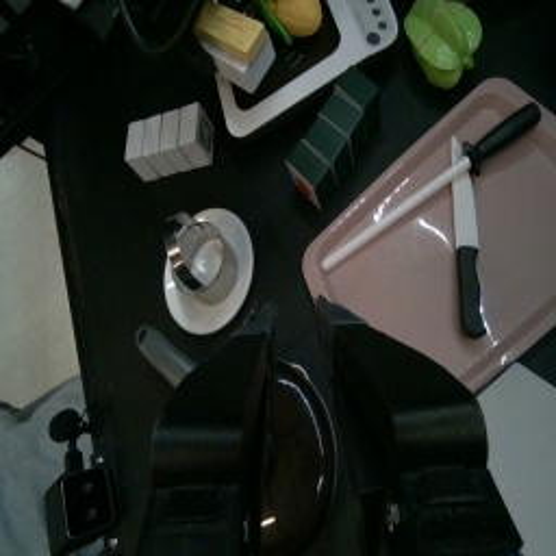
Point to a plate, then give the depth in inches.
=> (203,318), 13.1 in
